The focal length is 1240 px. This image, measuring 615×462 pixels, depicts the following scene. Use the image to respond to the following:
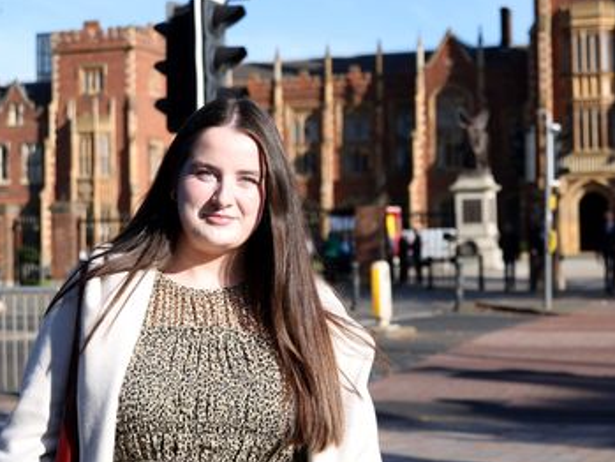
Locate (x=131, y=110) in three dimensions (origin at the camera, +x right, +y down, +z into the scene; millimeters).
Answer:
(-9761, -6698, 68405)

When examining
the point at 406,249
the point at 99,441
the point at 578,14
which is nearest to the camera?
the point at 99,441

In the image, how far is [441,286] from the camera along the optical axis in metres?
32.6

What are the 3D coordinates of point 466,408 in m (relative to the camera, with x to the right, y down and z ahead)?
(1.46, 1.63, 11.37)

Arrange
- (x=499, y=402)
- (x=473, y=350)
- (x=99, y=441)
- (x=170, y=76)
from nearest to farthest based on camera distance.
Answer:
(x=99, y=441) → (x=170, y=76) → (x=499, y=402) → (x=473, y=350)

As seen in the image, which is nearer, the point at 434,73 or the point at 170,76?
the point at 170,76

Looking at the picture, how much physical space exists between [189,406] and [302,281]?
362 mm

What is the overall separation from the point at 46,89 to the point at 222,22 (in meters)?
70.4

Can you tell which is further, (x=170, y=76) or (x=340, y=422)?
(x=170, y=76)

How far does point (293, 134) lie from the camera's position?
7175 cm

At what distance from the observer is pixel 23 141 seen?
236 feet

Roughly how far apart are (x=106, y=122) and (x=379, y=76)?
15493 millimetres

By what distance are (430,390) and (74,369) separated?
1032 centimetres

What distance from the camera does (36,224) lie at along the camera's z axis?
64710 millimetres

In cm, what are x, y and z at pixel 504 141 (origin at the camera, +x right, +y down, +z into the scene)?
(1049, -474, 6550)

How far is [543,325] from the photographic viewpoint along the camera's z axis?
2071cm

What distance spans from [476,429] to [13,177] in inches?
2561

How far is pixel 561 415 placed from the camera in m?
10.9

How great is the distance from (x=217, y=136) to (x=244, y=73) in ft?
251

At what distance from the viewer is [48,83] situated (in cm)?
7709

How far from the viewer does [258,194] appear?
8.40 feet

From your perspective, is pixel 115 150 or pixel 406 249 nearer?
pixel 406 249

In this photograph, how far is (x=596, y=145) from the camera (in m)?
60.7
